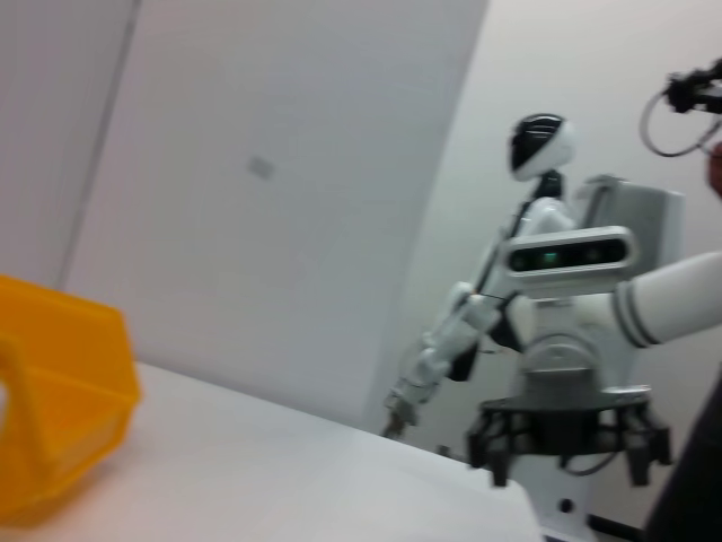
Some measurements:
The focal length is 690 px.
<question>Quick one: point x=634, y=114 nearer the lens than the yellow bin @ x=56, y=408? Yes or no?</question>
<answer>no</answer>
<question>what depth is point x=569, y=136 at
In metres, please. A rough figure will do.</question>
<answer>1.91 metres</answer>
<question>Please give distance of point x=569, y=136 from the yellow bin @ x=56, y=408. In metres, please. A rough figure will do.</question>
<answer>1.68 metres</answer>
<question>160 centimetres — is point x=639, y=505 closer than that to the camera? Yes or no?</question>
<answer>no</answer>
